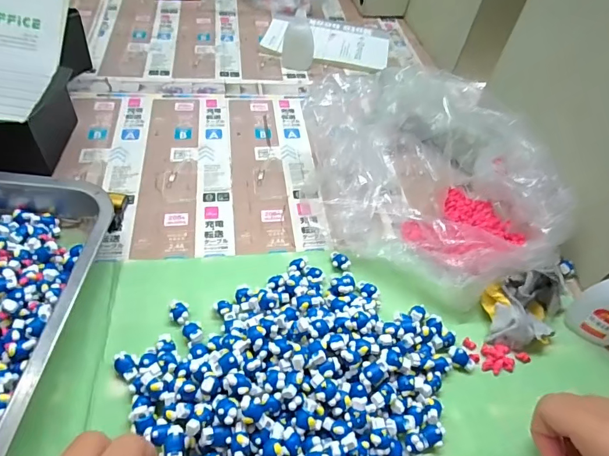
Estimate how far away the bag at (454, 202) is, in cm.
41.4
